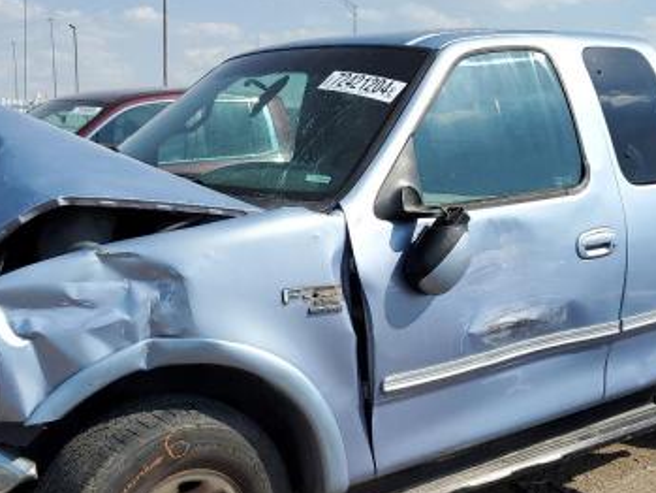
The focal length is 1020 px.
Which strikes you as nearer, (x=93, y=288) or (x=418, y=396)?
(x=93, y=288)

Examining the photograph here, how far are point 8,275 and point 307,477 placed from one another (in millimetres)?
1183

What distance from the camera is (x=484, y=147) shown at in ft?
12.8

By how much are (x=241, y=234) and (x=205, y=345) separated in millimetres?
371

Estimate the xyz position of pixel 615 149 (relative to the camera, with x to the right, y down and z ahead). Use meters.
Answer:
(1.21, -0.40, 4.33)

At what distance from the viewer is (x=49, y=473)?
2844mm

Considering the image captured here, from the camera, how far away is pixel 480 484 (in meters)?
3.64

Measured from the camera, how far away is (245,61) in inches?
186

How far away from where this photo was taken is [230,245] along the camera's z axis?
3.09m

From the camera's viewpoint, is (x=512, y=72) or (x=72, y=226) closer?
(x=72, y=226)

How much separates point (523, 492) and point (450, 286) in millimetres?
1666

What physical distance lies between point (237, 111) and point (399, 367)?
59.1 inches

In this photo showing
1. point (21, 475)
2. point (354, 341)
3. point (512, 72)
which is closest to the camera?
point (21, 475)

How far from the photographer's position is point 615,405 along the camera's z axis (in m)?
4.59

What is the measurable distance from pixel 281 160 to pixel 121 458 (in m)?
1.42

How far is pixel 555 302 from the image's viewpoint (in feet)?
12.8

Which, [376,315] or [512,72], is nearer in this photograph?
[376,315]

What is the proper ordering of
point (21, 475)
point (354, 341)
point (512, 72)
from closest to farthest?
point (21, 475)
point (354, 341)
point (512, 72)

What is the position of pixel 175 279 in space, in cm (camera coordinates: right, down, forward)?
(-44, 10, 296)

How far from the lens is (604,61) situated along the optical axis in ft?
14.8

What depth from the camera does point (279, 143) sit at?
13.0 feet

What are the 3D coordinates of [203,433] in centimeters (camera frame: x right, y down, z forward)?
(-37, 56, 300)

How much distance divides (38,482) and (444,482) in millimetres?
1463
